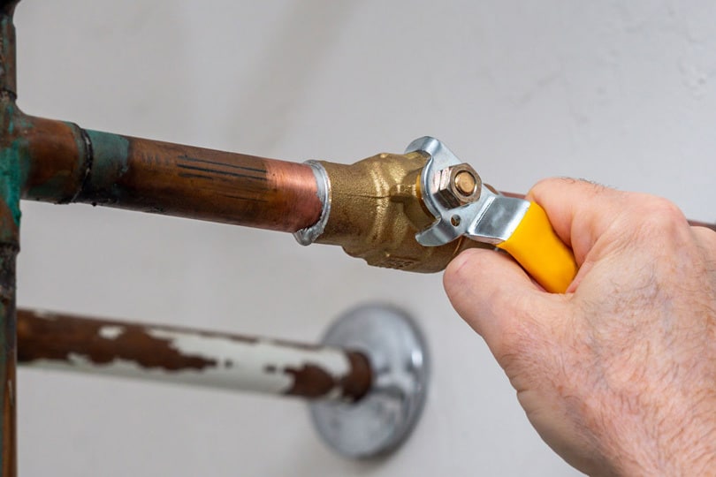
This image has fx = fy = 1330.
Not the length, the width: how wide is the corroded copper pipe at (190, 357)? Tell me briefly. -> Around 2.0 cm, I'd say.
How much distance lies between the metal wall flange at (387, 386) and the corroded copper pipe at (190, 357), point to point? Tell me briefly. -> 9.6 cm or so.
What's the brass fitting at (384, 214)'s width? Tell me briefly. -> roughly 3.6 cm
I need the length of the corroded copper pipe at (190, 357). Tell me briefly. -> It measures roughly 13.8 cm.
